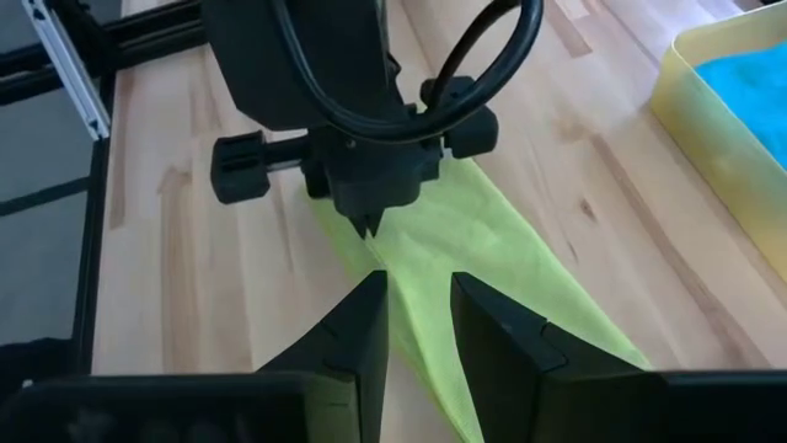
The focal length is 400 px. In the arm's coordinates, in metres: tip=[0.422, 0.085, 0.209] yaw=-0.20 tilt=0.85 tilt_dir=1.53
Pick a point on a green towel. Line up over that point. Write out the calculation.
Green towel: pixel (460, 231)
Where the gripper would land: (455, 376)
Error right in the picture: about 0.011 m
Error up in the picture: about 0.117 m
Picture right, in the arm's axes = (cos(yaw), sin(yaw)) = (cos(-0.20), sin(-0.20)) = (0.980, -0.199)
Picture up, in the arm's axes = (-sin(yaw), cos(yaw)) = (0.199, 0.980)
Move = error right * picture right + error up * picture up = 0.011 * (0.980, -0.199) + 0.117 * (0.199, 0.980) = (0.034, 0.112) m
Target = tip + move = (0.422, 0.085) + (0.034, 0.112) = (0.456, 0.197) m
Distance to move = sqrt(0.034^2 + 0.112^2) = 0.117 m
Lined up before moving (within 0.02 m)? 0.117 >= 0.02, so no
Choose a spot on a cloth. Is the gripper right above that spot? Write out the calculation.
Cloth: pixel (747, 78)
Where the gripper would land: (455, 376)
Error right in the picture: about 0.261 m
Error up in the picture: about 0.229 m
Picture right, in the arm's axes = (cos(yaw), sin(yaw)) = (cos(-0.20), sin(-0.20)) = (0.980, -0.199)
Picture up, in the arm's axes = (-sin(yaw), cos(yaw)) = (0.199, 0.980)
Move = error right * picture right + error up * picture up = 0.261 * (0.980, -0.199) + 0.229 * (0.199, 0.980) = (0.301, 0.172) m
Target = tip + move = (0.422, 0.085) + (0.301, 0.172) = (0.723, 0.257) m
Distance to move = sqrt(0.301^2 + 0.172^2) = 0.347 m
Lined up (within 0.02 m)? 0.347 >= 0.02, so no
